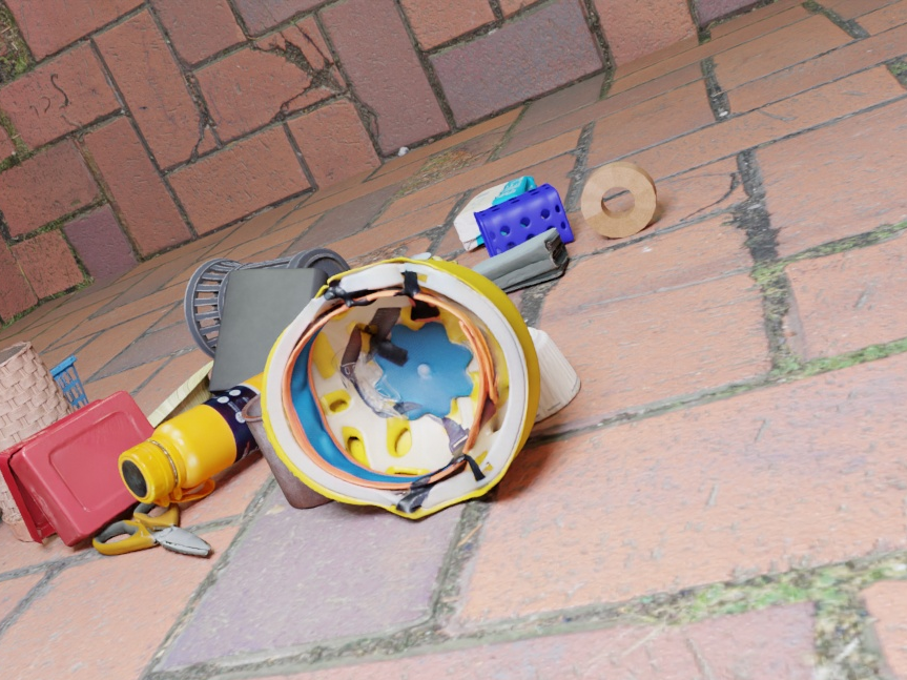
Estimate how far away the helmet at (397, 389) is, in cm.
82.8
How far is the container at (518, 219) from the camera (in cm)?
136.3
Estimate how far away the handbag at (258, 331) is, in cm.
124.8
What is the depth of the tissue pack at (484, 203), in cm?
157.1
